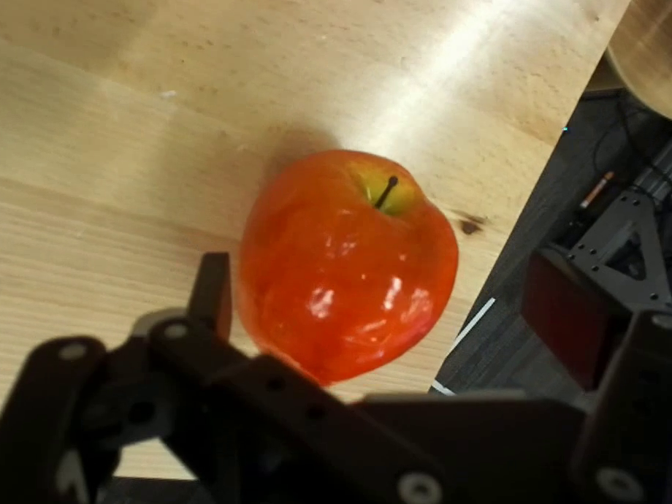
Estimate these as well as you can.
The range from the camera to the surface at (479, 331) is 162.4 centimetres.
The distance from the surface at (156, 198) to the surface at (337, 23) is 9.5 centimetres.
Of the surface at (184, 355) and the surface at (156, 198), the more distant from the viewpoint is the surface at (156, 198).
The surface at (402, 379) sits 28.7 centimetres from the camera.
Of the surface at (662, 175) and the surface at (161, 155), the one sitting further away is the surface at (662, 175).
The depth of the surface at (337, 23) is 20.2 centimetres.
The direct distance between the surface at (184, 355) and the surface at (662, 175) works out to 195.0 centimetres.
